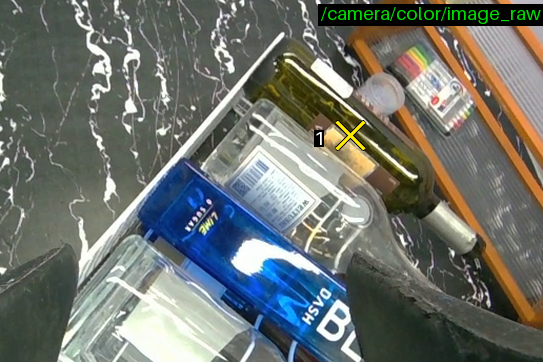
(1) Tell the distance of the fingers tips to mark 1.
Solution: I'd put it at 0.312 m.
